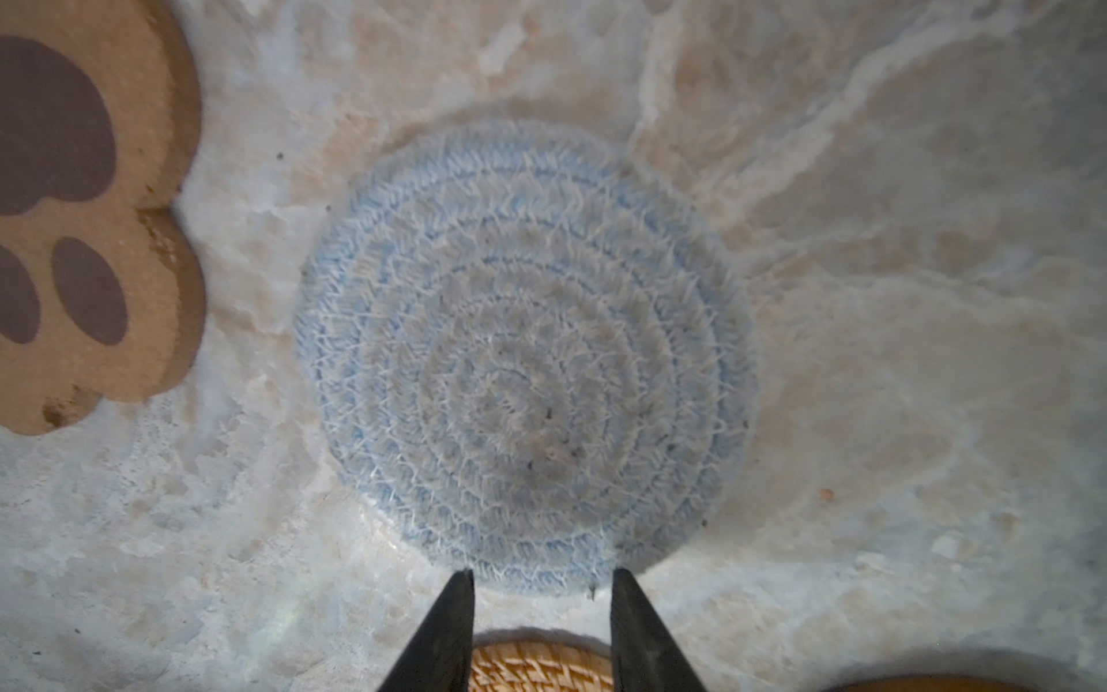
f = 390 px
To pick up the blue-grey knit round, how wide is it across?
The blue-grey knit round measures 4.6 inches across.
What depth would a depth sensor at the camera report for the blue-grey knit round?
Looking through the camera, the blue-grey knit round is about 3.8 inches away.
